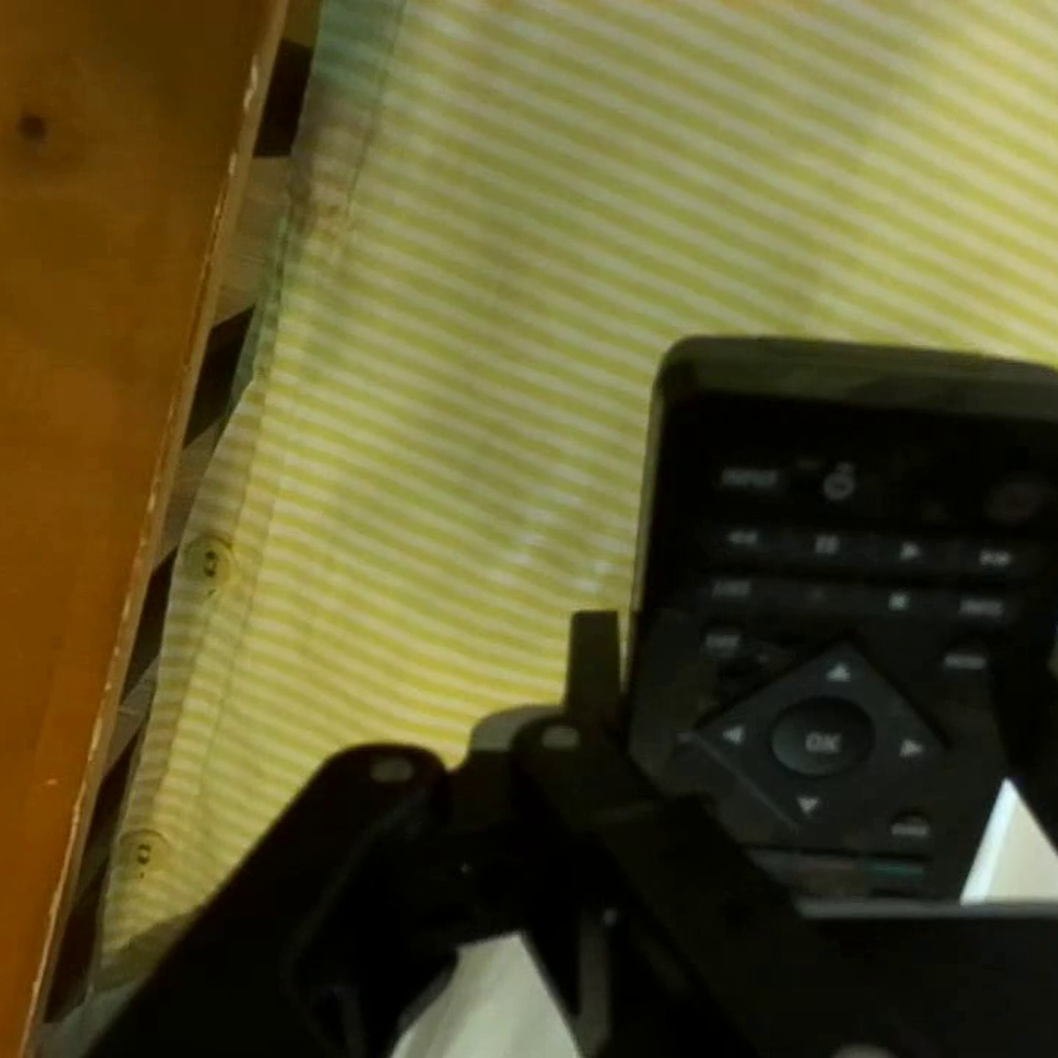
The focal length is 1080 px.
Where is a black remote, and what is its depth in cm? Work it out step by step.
Position in the image: (882, 479)
Endpoints: (636, 599), (1054, 640)
Apparent span = √((1054 - 636)² + (640 - 599)²) = 420 px
Physical span ≈ 5.5 cm
Distance from the camera = focal length · physical span / apparent span = 1080 · 5.5 / 420 = 14.1 cm
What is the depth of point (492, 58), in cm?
29.5
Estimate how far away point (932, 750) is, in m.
0.147
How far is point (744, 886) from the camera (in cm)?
9.1
